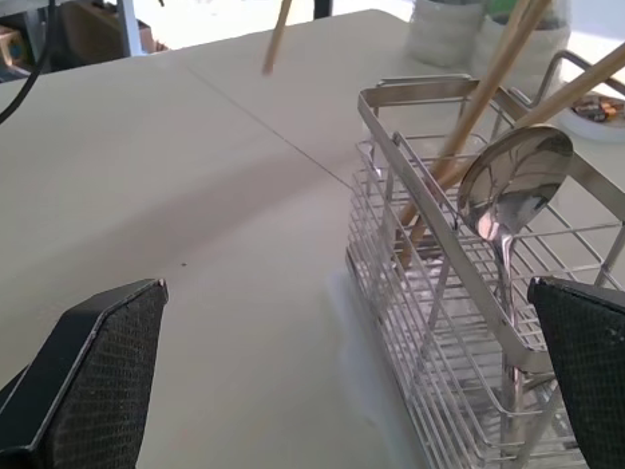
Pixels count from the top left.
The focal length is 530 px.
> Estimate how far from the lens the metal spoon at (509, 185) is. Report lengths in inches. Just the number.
8.1
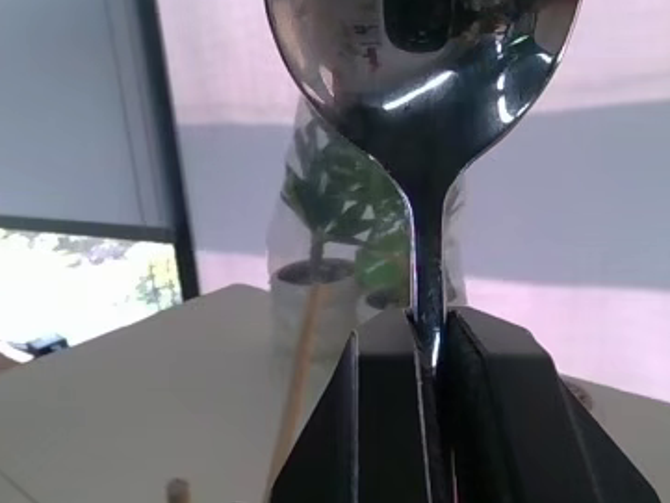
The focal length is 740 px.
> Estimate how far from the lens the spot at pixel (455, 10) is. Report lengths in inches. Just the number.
4.0
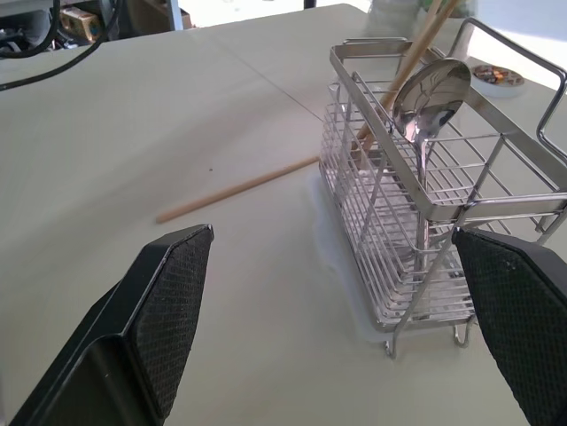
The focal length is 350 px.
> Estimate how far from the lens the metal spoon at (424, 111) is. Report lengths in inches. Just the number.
7.9
